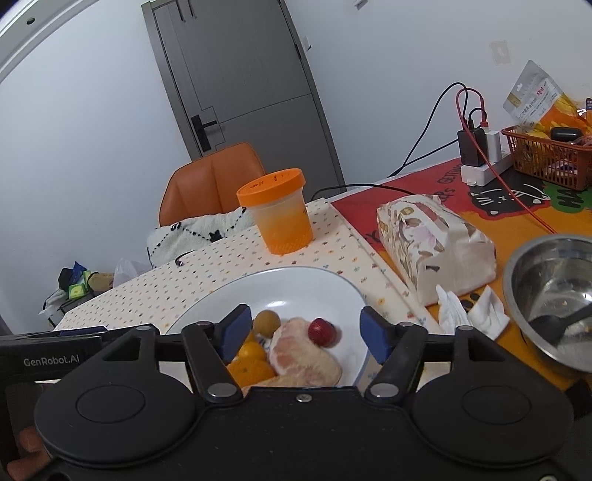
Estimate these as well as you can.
the red fruit located at (322, 332)_width = 24 mm
the red fruit located at (322, 332) depth (from camera) = 210 mm
distant one of the citrus segment located at (303, 355), the plate located at (296, 278) = the plate
